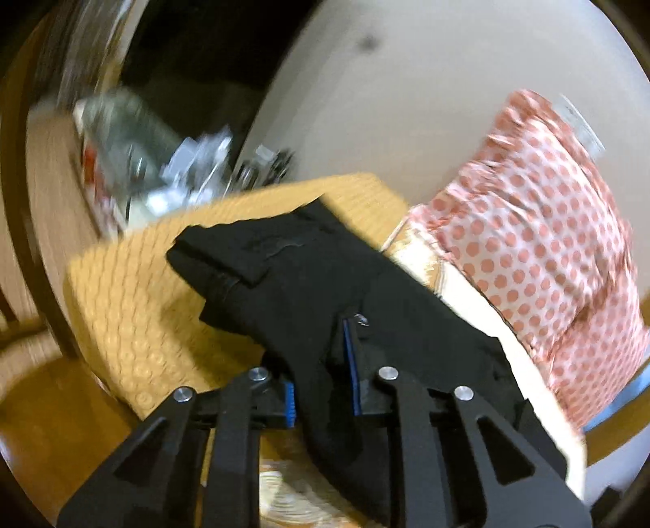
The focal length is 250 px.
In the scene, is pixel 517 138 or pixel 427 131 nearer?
pixel 517 138

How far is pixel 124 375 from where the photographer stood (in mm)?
94

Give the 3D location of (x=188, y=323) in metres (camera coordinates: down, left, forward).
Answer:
(0.036, 0.085, 0.138)

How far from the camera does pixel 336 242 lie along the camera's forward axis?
211 mm

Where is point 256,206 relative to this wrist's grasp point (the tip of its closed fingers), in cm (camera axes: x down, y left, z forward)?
(-9.8, 7.1, 12.0)

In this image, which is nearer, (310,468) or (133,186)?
(310,468)

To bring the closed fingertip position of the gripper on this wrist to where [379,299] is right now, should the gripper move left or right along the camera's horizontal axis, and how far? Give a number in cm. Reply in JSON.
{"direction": "right", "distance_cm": 4.4}

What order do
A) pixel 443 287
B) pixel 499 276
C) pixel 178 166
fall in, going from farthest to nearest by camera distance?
1. pixel 178 166
2. pixel 499 276
3. pixel 443 287

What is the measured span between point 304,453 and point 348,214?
0.296 metres

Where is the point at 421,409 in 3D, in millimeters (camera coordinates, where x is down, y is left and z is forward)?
(42, -28, 61)

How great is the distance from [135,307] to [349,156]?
1.970 ft

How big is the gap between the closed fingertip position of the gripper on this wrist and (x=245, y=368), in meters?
0.056

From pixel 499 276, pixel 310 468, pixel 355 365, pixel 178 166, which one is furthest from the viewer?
pixel 178 166

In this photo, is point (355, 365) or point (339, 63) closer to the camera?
point (355, 365)

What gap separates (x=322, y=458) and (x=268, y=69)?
25.12 inches

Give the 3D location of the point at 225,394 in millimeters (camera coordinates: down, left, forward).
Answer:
(40, 31, 67)

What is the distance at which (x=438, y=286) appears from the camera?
348 mm

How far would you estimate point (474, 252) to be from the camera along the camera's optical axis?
41.9 cm

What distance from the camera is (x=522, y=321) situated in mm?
398

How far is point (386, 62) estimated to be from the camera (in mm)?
453

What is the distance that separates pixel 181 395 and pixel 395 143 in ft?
2.044

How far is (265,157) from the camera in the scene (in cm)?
65.2

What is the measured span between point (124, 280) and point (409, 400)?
0.172 meters

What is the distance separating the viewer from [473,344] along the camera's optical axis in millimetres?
240

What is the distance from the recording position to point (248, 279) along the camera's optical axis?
0.386 ft

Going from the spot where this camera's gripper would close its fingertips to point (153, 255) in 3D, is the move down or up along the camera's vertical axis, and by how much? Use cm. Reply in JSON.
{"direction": "up", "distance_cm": 4.3}

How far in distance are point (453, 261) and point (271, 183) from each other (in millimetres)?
509
